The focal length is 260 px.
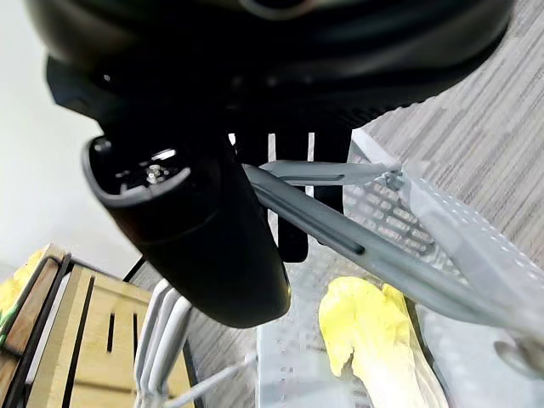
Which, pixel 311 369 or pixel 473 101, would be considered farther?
pixel 473 101

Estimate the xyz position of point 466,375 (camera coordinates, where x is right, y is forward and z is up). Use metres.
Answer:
(0.186, 0.242, -0.157)

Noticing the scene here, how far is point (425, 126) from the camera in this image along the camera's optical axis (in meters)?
0.915

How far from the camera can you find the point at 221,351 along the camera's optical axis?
95.8 centimetres

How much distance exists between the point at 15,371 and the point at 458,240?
821mm

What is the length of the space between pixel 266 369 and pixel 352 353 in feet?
0.354

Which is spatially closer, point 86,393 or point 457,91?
point 86,393

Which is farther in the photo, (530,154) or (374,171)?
(530,154)

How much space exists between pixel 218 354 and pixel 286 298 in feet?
3.371

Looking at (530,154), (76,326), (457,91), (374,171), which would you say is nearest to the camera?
(374,171)

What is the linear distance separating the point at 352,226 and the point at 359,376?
0.983 feet

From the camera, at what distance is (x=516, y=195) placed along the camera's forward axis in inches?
24.25

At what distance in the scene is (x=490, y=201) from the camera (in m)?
0.648

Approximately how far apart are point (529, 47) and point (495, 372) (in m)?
1.096

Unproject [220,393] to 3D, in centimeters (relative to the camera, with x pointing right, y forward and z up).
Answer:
(-17.1, 86.6, -61.8)

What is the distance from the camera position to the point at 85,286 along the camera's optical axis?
3.095ft

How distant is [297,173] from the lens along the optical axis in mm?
102

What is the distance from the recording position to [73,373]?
0.645 meters

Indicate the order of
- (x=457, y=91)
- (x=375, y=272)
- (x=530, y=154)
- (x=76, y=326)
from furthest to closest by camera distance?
(x=457, y=91)
(x=76, y=326)
(x=530, y=154)
(x=375, y=272)

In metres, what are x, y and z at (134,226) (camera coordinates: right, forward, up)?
(-0.028, 0.053, -0.003)

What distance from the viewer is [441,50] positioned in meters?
0.050

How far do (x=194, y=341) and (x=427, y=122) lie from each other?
1.243 metres

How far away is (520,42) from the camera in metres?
0.841
